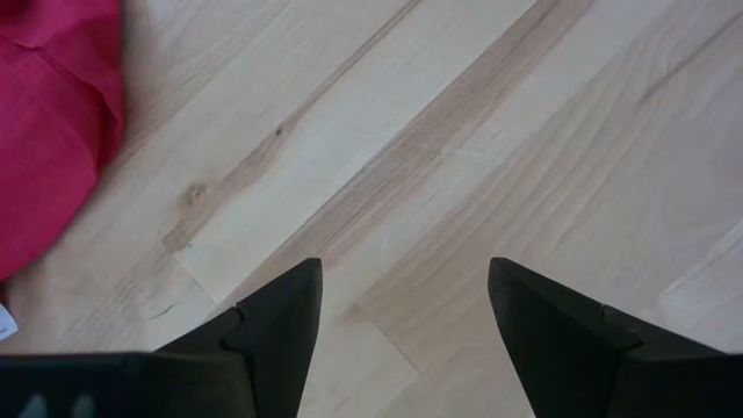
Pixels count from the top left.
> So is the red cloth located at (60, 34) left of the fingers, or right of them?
left
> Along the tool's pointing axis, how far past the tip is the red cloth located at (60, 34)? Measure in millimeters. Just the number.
101
